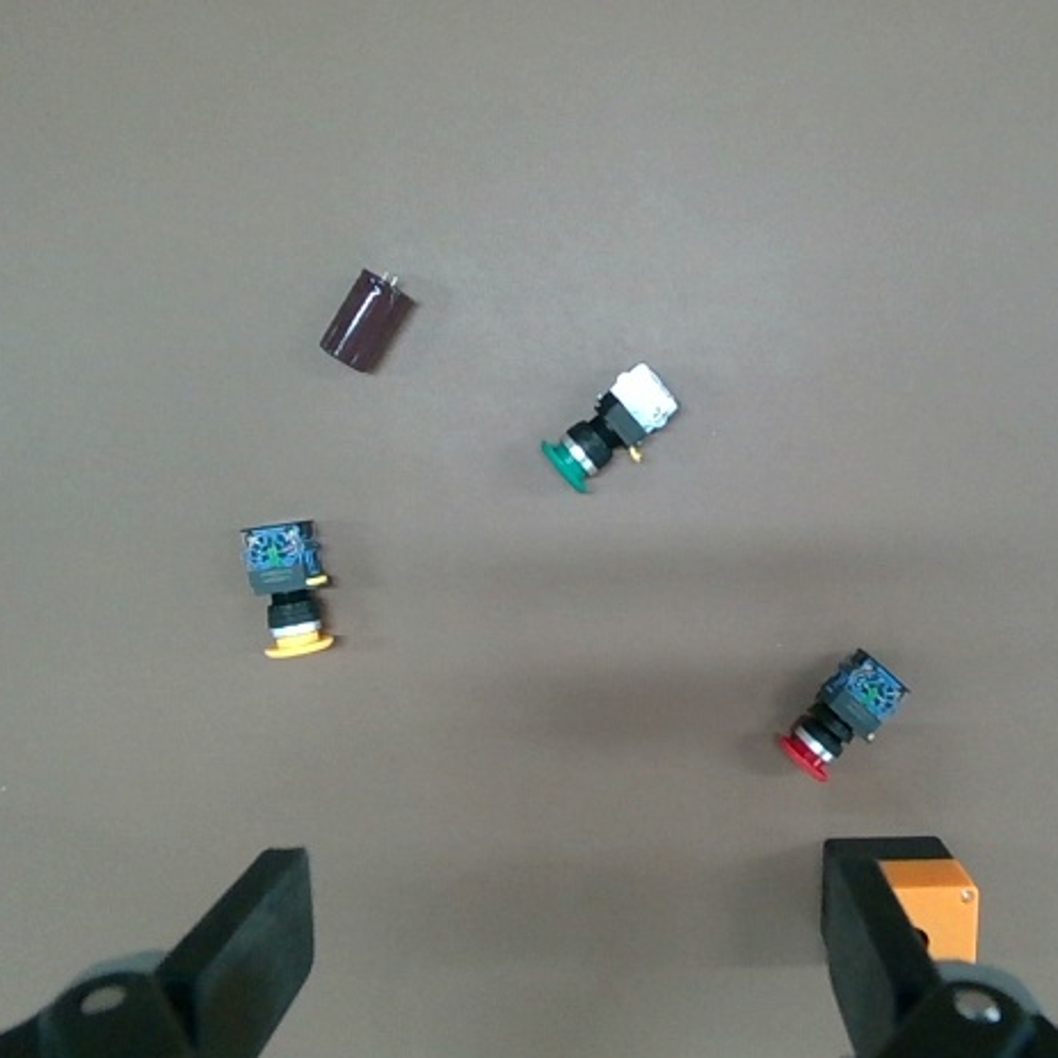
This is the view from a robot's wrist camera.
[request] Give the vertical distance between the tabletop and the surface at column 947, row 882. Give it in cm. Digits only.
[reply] 5.6
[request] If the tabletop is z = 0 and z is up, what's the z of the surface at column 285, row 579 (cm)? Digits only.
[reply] 3.0
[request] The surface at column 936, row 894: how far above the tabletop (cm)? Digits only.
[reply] 6.2
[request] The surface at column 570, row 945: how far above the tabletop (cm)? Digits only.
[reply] 0.0
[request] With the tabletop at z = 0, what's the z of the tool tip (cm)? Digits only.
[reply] 37.9
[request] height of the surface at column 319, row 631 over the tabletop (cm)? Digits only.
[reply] 1.7
